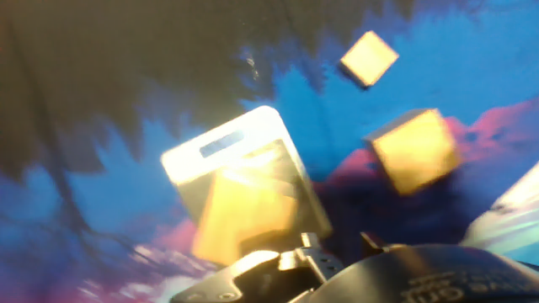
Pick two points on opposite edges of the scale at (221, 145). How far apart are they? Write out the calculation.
Physical size ~ 10.6 cm
Opposite edges: (191, 218), (303, 167)
Size in pixels = sqrt((303 - 191)**2 + (218 - 167)**2) = 123 px
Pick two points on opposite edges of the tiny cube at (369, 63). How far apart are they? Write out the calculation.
Physical size ~ 3.2 cm
Opposite edges: (352, 47), (382, 75)
Size in pixels = sqrt((382 - 352)**2 + (75 - 47)**2) = 41 px
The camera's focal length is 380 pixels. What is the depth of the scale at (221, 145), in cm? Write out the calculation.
Depth = focal length * physical size / size in pixels = 380 * 10.6 / 123 = 32.7 cm
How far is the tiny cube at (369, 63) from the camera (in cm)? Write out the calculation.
Depth = focal length * physical size / size in pixels = 380 * 3.2 / 41 = 29.7 cm
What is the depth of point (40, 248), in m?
0.345
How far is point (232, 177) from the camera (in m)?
0.272
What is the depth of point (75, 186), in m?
0.340
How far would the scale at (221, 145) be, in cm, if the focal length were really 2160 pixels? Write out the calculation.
Depth = focal length * physical size / size in pixels = 2160 * 10.6 / 123 = 186.1 cm
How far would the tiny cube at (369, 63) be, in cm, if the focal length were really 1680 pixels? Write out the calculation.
Depth = focal length * physical size / size in pixels = 1680 * 3.2 / 41 = 131.1 cm
